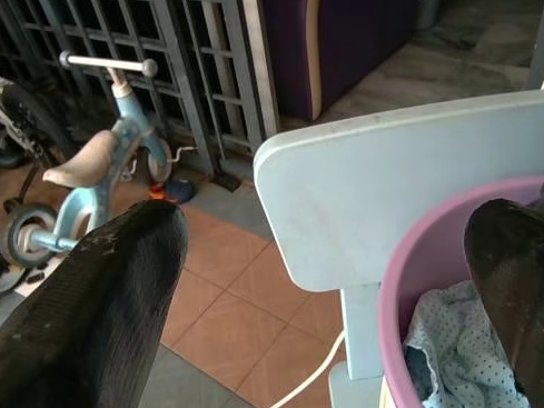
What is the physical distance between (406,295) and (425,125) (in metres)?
0.150

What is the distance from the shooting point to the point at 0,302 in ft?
3.760

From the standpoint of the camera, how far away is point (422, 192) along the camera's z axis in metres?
0.422

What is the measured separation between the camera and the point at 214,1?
1.060m

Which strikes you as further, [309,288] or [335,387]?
[335,387]

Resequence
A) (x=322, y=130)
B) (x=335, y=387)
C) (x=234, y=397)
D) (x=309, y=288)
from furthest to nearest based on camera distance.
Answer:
(x=234, y=397) → (x=335, y=387) → (x=309, y=288) → (x=322, y=130)

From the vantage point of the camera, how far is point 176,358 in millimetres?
975

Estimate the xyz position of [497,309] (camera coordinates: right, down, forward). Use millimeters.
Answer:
(45, 21, 86)

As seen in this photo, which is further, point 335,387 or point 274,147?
point 335,387

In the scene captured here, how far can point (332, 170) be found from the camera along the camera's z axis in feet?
1.341

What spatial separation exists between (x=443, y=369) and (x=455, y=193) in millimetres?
180

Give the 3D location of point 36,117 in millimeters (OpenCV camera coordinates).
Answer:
(-622, -230, 1218)

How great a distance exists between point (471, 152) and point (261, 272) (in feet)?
2.450

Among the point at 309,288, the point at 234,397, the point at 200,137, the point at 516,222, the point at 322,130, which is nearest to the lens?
the point at 516,222

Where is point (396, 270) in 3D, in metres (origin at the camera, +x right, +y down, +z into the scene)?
(0.095, 0.051, 0.337)

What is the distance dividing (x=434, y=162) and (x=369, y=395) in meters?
0.318

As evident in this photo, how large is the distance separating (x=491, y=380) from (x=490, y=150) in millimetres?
204

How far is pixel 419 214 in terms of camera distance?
1.429 ft

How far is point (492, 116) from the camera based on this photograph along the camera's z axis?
1.265 feet

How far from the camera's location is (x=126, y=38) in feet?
4.117

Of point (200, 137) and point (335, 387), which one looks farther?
point (200, 137)

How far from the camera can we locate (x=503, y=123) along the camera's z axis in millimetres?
389

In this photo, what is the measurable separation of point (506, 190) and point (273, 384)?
2.216 ft
